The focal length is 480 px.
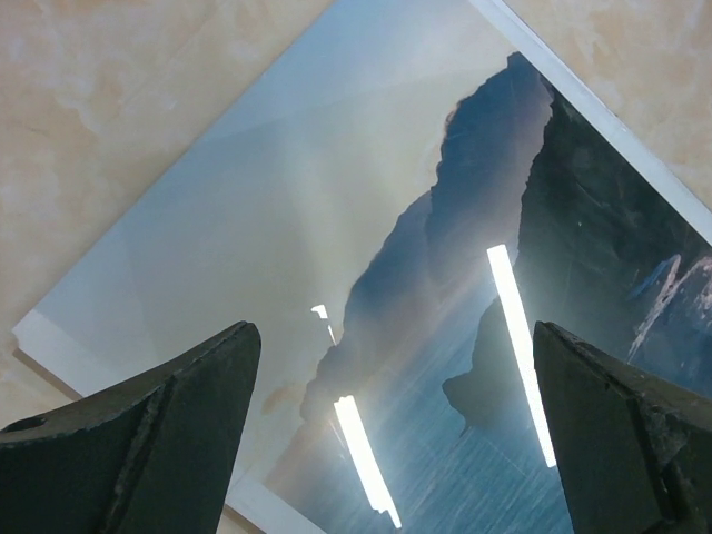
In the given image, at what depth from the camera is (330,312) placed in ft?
0.814

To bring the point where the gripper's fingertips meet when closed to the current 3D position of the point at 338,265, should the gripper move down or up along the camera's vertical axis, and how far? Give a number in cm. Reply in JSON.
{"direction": "up", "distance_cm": 2.0}

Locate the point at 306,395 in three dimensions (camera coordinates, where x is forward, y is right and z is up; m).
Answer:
(0.245, -0.025, -0.065)

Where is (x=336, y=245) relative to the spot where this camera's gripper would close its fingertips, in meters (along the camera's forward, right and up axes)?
(0.101, -0.022, 0.031)

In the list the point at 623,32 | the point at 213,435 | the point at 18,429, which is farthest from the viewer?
the point at 623,32

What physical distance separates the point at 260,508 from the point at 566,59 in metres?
0.299

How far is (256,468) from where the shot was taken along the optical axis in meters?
0.240

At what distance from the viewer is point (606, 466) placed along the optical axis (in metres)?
0.093

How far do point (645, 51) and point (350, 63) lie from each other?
0.186 m

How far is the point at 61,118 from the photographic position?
9.38 inches

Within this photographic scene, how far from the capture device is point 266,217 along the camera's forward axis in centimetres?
24.7

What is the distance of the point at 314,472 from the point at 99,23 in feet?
0.803

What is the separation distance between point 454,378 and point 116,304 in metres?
0.173

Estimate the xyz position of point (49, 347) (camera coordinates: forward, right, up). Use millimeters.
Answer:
(233, -142, -37)

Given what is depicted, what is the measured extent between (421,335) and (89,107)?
19.8 cm

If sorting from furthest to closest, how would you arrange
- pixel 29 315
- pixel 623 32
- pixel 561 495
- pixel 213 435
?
1. pixel 623 32
2. pixel 561 495
3. pixel 29 315
4. pixel 213 435

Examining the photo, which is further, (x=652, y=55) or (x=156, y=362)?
(x=652, y=55)

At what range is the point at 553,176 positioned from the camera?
26.8 cm

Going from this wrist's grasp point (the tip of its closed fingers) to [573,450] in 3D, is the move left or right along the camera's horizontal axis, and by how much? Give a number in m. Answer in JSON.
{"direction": "right", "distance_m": 0.040}

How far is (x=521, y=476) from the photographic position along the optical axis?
0.256 meters

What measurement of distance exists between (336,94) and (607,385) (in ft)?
0.682

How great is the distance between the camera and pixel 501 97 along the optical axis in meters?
0.266

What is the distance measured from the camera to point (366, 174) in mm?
254

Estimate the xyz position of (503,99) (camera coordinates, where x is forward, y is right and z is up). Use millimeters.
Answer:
(266, 84, 95)

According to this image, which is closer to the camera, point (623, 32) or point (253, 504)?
point (253, 504)

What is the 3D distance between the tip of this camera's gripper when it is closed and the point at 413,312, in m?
0.107
